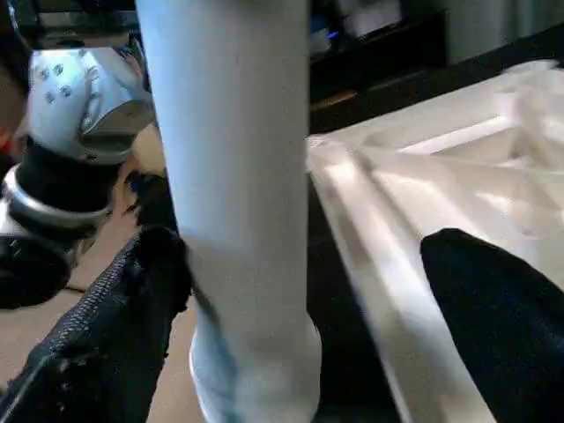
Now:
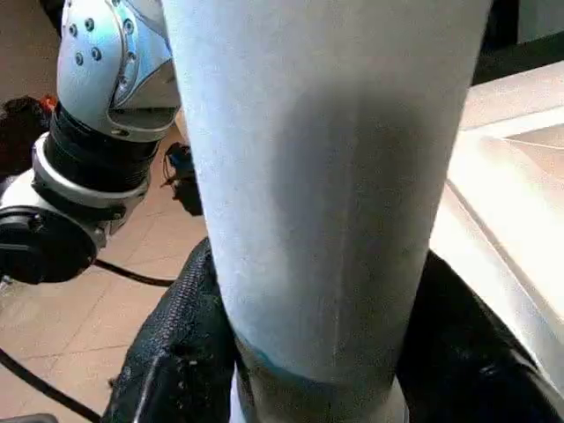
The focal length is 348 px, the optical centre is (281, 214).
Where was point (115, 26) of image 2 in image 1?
[80, 72]
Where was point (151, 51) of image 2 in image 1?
[113, 95]
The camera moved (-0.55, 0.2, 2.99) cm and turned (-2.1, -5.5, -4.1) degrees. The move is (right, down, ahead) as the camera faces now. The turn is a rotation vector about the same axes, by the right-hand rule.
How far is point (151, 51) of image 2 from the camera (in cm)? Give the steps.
In image 1: (113, 95)
Lens distortion: small
Without the rotation = (113, 95) rotated by (2.1, 5.5, 4.1) degrees = (159, 75)
Parallax in y = 75 - 51 = 24 px
Pixels from centre = 75 - 214 = -139 px
Depth = (focal length × move down - pixels from centre × move ahead) / parallax = (348 × 0.2 - (-139) × 2.99) / 24 = (69.6 - (-415.61)) / 24 = 485.21 / 24 = 20.2 cm
